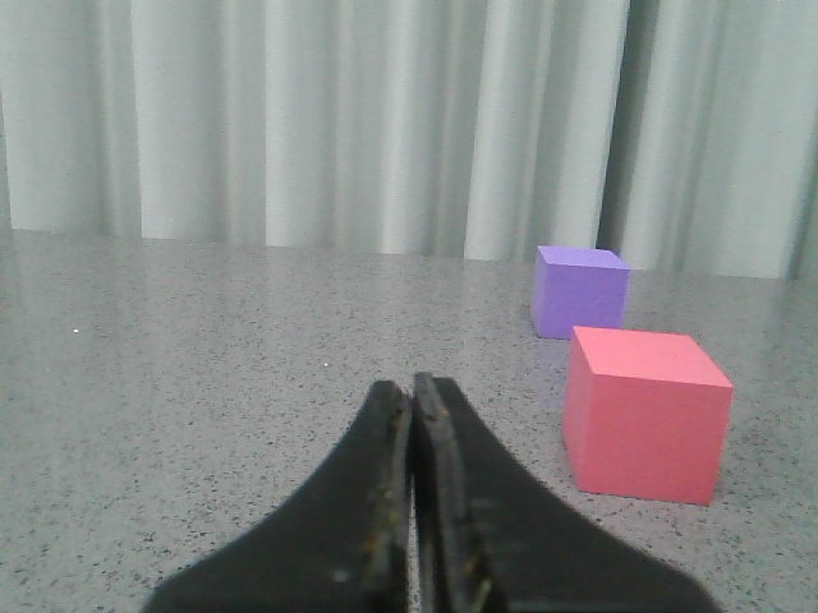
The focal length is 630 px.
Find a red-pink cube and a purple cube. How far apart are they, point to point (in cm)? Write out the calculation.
Red-pink cube: at (648, 399), depth: about 27.9 cm
Purple cube: at (580, 284), depth: about 47.1 cm
Difference across the image: about 5.4 cm
Depth difference = 47.1 - 27.9 = 19.2 cm
Straight-line distance = sqrt(difference across the image^2 + depth difference^2) = sqrt(5.4^2 + 19.2^2) = 19.9 cm
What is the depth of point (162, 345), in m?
0.434
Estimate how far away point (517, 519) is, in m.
0.071
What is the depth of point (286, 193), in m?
0.713
